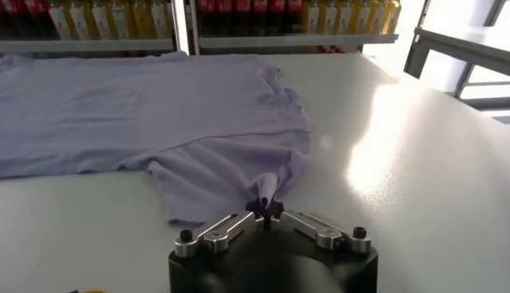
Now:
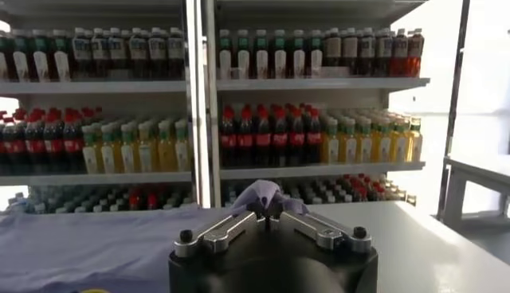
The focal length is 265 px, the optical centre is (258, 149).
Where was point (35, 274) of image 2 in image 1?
[58, 90]
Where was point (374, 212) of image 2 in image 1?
[340, 59]
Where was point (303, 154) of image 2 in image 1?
[282, 22]
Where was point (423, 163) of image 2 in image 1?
[396, 36]
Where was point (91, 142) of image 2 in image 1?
[55, 2]
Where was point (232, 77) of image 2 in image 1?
out of view
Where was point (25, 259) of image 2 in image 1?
[43, 84]
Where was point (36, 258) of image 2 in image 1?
[52, 83]
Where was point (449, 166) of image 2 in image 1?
[417, 37]
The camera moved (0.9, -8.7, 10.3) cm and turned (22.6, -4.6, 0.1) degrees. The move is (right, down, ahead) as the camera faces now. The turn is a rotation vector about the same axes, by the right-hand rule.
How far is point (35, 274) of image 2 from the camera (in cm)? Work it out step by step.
In image 1: (58, 90)
Lens distortion: small
Corrected for the turn = (58, 90) rotated by (-22.6, 4.6, -0.1) degrees = (91, 197)
Shift in y = 197 - 274 = -77 px
Pixels from centre = 197 - 149 = 48 px
Depth = (focal length * move down - pixels from centre * move ahead) / shift = (265 * (-8.7) - 48 * 10.3) / (-77) = (-2305.5 - 494.4) / (-77) = -2799.9 / (-77) = 36.4 cm
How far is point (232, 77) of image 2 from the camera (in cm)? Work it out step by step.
In image 1: out of view, so can't triangulate
Depth ≈ 106.9 cm
